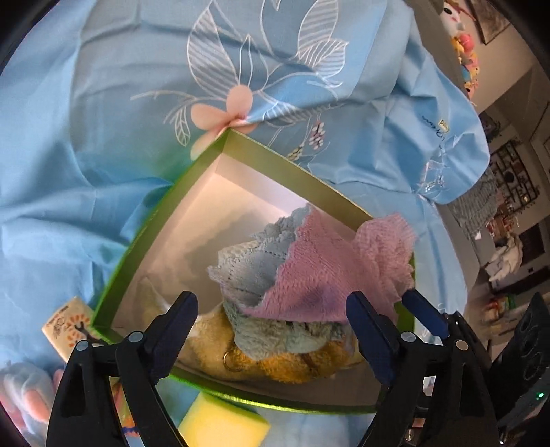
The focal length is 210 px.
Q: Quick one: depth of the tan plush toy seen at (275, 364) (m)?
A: 0.13 m
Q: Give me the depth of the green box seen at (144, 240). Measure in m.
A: 0.12 m
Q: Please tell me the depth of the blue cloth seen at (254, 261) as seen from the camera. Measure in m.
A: 0.14 m
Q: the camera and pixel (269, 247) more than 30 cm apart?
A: Nope
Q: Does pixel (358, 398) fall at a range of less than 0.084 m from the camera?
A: Nope
